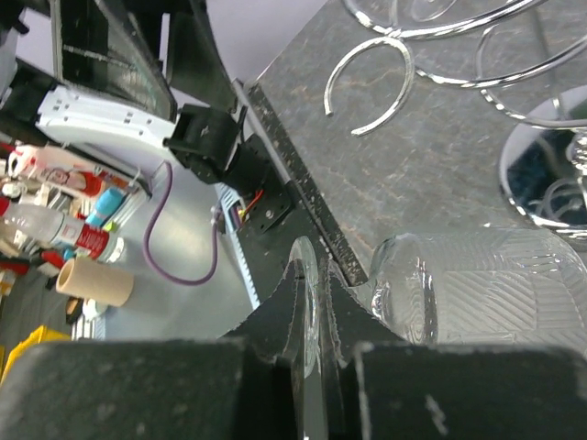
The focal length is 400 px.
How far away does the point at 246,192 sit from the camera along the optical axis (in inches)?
22.89

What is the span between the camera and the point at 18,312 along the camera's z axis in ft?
12.08

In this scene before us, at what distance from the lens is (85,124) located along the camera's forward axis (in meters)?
0.53

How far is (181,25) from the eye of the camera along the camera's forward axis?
29.6 centimetres

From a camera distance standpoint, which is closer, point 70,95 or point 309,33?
point 70,95

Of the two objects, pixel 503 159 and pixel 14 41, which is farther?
pixel 14 41

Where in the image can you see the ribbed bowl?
[490,284]

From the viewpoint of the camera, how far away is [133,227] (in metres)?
0.85

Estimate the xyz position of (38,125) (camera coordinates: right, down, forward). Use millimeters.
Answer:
(-336, -125, 540)

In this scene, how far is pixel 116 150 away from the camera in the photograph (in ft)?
2.75

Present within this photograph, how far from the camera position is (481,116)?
39.6 cm

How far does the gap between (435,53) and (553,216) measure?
0.882ft

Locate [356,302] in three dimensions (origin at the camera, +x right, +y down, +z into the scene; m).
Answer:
(0.016, 0.021, 0.098)

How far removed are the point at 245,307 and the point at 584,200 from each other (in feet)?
1.30

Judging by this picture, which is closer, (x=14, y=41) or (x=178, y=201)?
(x=14, y=41)

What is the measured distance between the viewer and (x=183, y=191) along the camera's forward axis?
77.1 centimetres

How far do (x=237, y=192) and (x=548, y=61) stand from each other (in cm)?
41.1

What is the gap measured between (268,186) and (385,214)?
205 mm
